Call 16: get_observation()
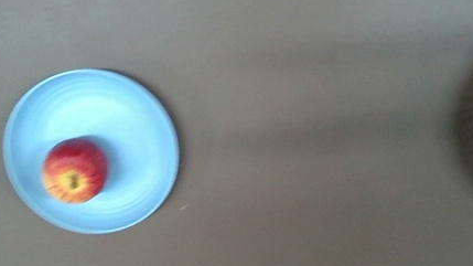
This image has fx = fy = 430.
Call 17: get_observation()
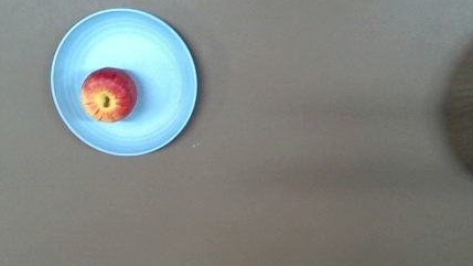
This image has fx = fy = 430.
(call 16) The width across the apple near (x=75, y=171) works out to 6.7 cm.
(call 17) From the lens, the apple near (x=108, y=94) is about 53.8 cm away.
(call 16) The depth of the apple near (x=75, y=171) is 45.9 cm.
